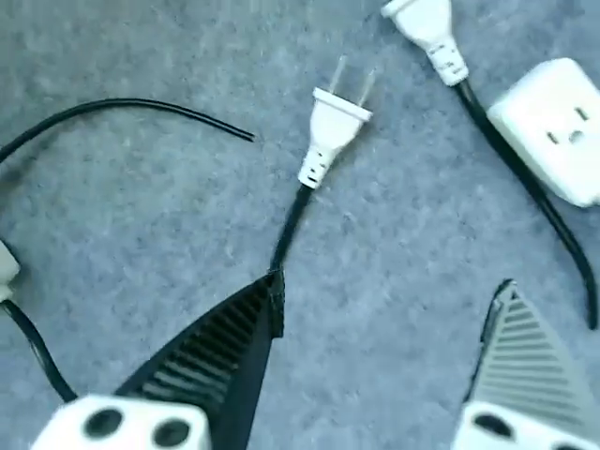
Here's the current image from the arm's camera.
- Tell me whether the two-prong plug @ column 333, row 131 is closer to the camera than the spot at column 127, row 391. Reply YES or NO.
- NO
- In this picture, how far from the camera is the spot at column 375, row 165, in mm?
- About 179 mm
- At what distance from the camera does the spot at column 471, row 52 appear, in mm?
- About 163 mm
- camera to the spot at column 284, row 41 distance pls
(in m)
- About 0.168 m
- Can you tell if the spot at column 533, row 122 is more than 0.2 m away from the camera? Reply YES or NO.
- NO
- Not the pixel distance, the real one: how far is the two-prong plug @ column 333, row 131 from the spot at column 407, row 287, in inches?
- About 3.1 in
